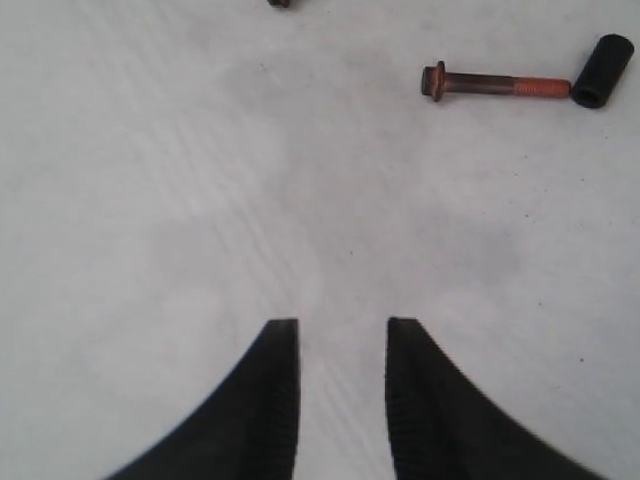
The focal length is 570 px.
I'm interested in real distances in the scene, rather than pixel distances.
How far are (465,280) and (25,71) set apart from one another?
0.834 feet

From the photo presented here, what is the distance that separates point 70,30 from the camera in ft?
1.015

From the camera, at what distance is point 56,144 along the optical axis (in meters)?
0.298

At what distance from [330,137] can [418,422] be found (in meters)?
0.216

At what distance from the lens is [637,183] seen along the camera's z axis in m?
0.271

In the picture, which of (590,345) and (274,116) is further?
(274,116)

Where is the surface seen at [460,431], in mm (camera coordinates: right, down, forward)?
(18, 25, 76)

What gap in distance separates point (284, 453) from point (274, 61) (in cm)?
23.8

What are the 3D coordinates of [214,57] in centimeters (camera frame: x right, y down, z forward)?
(-5.6, -9.7, 30.0)

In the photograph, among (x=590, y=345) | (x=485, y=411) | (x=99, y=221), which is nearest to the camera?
(x=485, y=411)

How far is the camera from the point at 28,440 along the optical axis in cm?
27.0

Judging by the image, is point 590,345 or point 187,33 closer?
point 590,345

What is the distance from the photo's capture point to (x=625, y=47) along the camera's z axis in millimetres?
271

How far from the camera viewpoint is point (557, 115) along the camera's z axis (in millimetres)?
280

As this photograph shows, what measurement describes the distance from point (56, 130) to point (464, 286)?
22.2 centimetres

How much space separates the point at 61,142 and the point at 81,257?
2.46 inches

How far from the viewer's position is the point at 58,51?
30.8 cm

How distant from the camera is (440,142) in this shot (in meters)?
0.282

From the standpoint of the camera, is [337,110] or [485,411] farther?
[337,110]

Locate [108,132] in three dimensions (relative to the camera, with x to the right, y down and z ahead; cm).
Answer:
(-10.9, -5.6, 29.7)

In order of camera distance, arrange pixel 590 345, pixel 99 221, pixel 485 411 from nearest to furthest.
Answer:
pixel 485 411, pixel 590 345, pixel 99 221

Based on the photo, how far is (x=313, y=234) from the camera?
0.912ft
